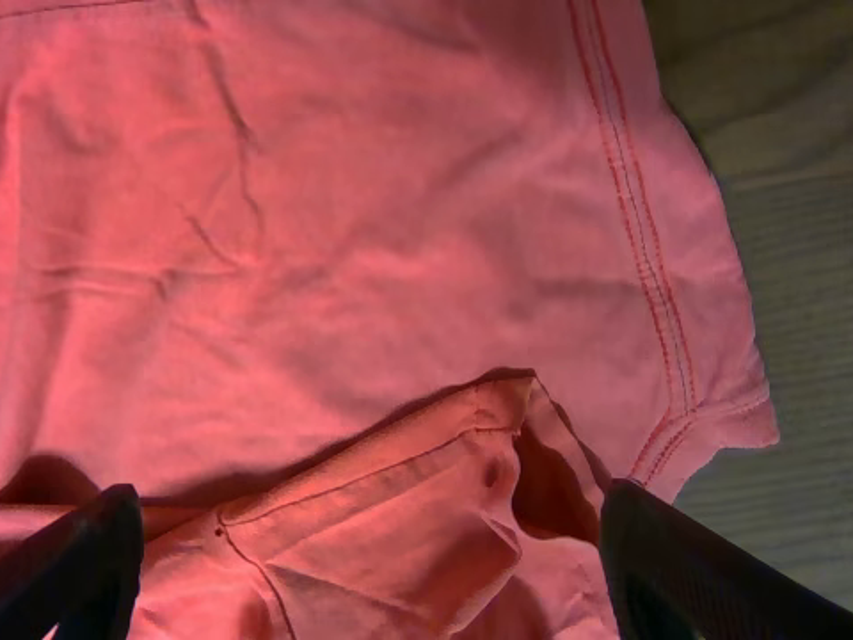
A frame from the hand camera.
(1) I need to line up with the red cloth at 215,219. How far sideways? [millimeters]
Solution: 55mm to the left
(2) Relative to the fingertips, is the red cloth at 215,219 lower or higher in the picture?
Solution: higher
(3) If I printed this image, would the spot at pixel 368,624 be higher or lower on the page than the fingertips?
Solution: lower
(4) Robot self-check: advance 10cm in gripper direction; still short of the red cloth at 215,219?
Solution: yes
